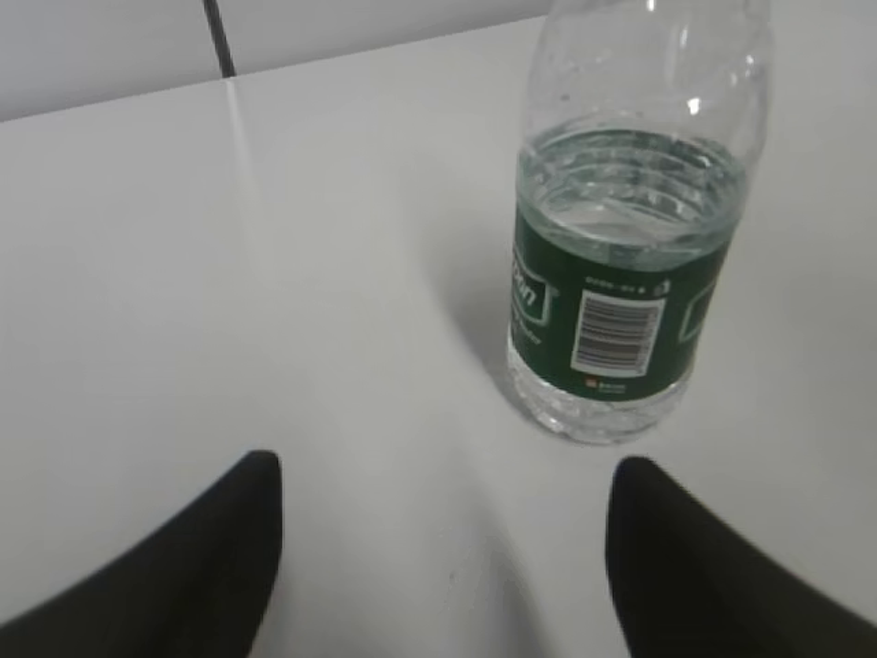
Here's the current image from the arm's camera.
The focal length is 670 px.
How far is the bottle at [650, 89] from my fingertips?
34.7 cm
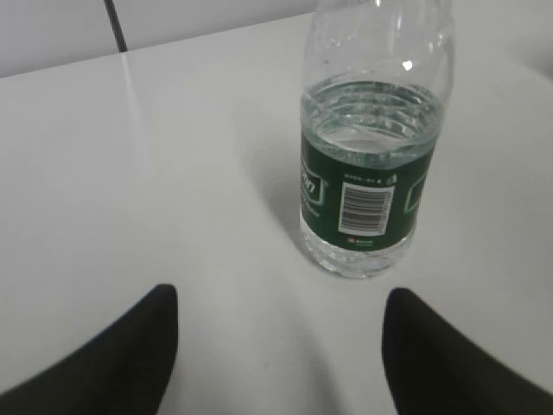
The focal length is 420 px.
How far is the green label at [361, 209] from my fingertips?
7.2 cm
